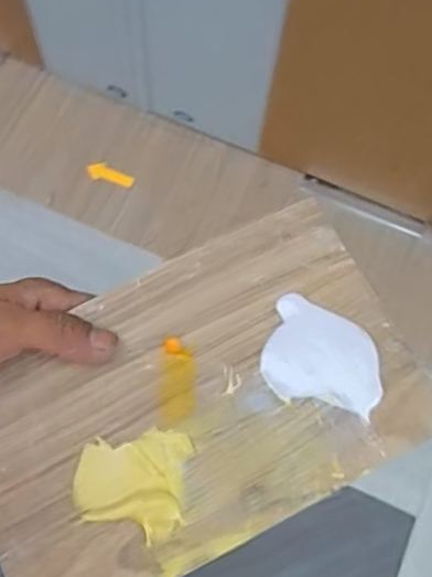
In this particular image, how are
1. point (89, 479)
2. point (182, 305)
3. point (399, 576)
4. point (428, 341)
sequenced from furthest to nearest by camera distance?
point (428, 341)
point (399, 576)
point (182, 305)
point (89, 479)

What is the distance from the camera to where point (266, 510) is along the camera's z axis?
13.63 inches

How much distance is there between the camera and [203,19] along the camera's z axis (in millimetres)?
1630

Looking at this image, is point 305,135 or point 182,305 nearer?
point 182,305

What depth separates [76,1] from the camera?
1.718 metres

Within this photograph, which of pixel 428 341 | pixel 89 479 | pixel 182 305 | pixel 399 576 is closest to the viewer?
pixel 89 479

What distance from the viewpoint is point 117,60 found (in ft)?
5.898

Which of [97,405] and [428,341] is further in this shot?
[428,341]

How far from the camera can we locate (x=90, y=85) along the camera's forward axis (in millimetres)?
1863

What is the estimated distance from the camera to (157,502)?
347 mm

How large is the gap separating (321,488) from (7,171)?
1.691m

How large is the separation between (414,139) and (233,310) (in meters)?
1.261

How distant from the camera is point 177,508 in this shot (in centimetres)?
34.6

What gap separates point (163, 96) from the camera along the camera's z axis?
1.798 metres

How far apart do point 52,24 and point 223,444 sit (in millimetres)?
1723

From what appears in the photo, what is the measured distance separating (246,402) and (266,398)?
0.036 feet

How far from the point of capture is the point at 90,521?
0.344 meters

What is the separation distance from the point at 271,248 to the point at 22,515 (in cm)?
20.2

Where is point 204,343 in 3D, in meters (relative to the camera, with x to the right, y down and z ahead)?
(-0.007, 0.031, 0.374)

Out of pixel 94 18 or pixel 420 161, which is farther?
pixel 94 18

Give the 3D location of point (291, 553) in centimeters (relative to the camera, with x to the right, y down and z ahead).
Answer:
(16.6, 58.4, 150.2)

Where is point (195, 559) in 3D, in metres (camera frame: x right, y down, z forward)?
(-0.011, 0.135, 0.338)

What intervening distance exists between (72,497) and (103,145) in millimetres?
1612
